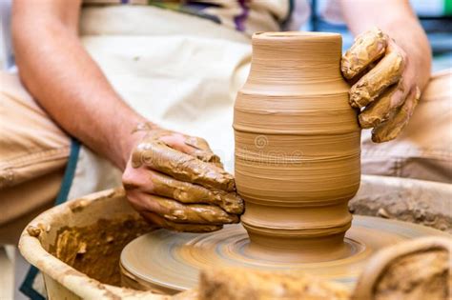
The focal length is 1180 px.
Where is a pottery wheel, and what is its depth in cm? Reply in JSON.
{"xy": [232, 250], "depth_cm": 107.0}
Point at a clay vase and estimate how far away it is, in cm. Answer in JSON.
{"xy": [297, 149], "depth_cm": 99.7}
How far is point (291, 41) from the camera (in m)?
1.000
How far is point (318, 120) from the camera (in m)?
0.994
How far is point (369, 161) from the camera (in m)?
1.328
